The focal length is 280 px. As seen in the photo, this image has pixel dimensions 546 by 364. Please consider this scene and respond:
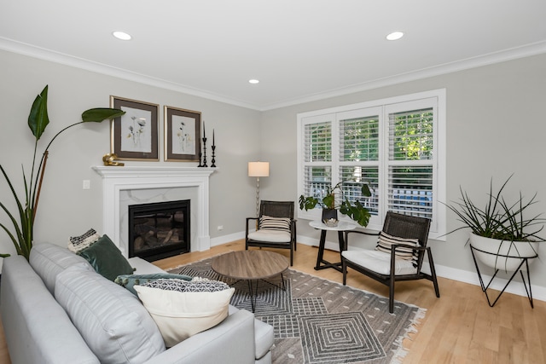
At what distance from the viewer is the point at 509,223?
9.92 feet

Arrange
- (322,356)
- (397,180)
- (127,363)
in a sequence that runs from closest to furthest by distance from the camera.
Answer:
(127,363), (322,356), (397,180)

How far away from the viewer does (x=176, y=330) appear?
1.25m

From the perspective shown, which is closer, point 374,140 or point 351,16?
point 351,16

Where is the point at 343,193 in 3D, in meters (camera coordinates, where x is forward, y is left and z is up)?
(4.44, -1.13, -0.19)

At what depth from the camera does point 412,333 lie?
7.44 feet

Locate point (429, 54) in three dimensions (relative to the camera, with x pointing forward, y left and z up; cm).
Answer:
(308, -174, 141)

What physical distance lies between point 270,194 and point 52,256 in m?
3.83

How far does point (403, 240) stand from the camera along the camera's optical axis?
121 inches

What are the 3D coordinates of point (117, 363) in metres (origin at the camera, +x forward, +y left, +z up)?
(1.08, 0.61, -0.71)

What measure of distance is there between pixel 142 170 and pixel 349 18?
10.1 feet

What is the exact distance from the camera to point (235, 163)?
16.9ft

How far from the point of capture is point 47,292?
4.75 feet

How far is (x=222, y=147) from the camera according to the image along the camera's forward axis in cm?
490

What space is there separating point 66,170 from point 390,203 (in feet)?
13.6

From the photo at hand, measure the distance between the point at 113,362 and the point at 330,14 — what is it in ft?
8.75

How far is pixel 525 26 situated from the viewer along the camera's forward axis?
8.10 feet

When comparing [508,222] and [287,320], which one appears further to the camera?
[508,222]

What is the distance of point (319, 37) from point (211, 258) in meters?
3.24

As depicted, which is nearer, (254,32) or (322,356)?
(322,356)

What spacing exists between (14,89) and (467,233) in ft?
17.3

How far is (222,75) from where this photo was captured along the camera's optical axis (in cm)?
375

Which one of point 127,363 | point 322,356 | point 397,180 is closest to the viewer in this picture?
point 127,363
